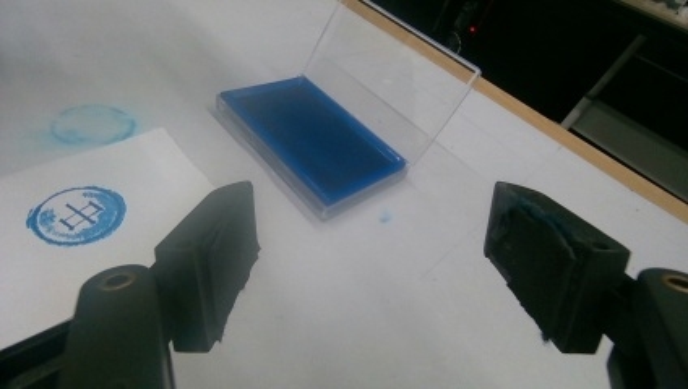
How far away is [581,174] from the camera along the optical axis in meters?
0.361

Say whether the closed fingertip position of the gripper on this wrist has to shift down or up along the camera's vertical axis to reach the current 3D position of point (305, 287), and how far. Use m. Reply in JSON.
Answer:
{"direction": "down", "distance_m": 0.045}

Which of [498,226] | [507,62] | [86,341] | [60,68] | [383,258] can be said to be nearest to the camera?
[86,341]

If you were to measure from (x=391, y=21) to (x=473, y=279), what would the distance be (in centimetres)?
19.9

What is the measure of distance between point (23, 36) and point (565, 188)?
0.490 m

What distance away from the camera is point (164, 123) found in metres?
0.258

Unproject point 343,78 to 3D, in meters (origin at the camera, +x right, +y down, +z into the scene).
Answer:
(0.000, -0.104, 0.318)

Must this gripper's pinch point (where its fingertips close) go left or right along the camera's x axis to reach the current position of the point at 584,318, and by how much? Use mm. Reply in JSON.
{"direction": "right", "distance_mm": 40}

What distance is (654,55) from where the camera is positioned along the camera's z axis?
1.255 metres

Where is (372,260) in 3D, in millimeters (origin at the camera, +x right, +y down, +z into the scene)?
(18, 41, 220)

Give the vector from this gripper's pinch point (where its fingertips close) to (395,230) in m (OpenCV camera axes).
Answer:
(0.027, 0.019, 0.129)

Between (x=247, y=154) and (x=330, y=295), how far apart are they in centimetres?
12.2

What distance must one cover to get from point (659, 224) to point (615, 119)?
1370 millimetres

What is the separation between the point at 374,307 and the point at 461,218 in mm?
111

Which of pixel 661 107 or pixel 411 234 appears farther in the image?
pixel 661 107

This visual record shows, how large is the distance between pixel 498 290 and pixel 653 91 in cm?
156.0

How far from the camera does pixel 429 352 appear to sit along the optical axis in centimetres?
18.7

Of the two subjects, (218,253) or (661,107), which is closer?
(218,253)

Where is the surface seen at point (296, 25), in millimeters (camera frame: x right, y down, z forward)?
(-59, -211, 438)

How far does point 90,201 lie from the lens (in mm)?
198

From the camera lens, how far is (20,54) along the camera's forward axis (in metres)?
0.270

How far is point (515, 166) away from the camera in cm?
33.8

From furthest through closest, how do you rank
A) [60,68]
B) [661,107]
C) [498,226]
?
[661,107] > [60,68] > [498,226]

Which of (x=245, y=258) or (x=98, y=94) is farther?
(x=98, y=94)

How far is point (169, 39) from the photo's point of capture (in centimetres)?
34.0

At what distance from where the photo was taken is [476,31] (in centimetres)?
172.0

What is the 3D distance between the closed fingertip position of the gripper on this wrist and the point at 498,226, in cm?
3.8
